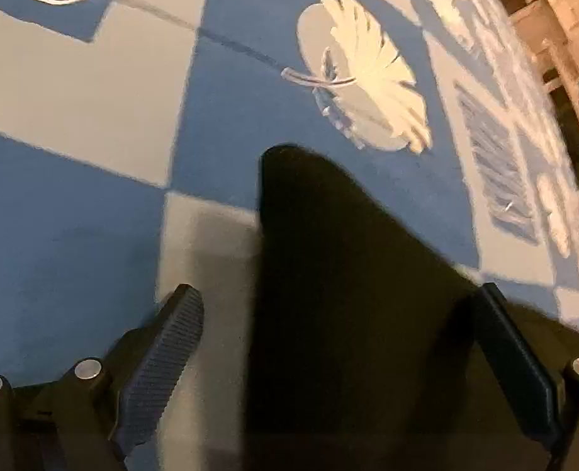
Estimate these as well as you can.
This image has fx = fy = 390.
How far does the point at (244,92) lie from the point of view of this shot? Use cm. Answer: About 15.6 cm
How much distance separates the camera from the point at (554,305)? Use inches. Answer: About 14.6 in
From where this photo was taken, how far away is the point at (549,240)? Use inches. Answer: About 16.5 in
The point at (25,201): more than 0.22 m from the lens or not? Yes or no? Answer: No
